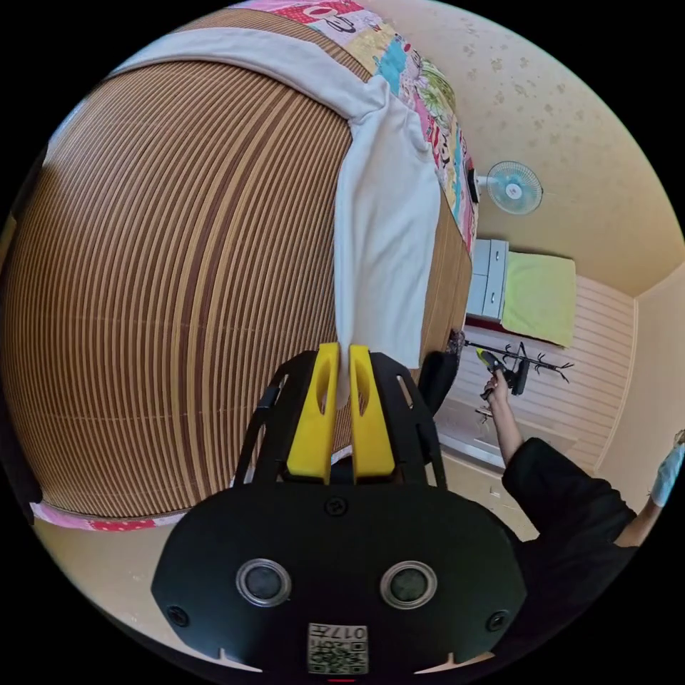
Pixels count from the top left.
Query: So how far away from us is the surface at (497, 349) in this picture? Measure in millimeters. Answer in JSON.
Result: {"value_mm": 2072}
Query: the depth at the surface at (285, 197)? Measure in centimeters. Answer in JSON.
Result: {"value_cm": 20.0}
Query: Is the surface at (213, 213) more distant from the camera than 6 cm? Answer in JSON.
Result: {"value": true}
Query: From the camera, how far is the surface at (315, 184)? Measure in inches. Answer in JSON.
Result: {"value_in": 8.8}
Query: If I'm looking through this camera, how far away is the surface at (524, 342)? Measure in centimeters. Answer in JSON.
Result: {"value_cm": 185.3}
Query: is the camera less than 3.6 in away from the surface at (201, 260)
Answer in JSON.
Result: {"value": false}
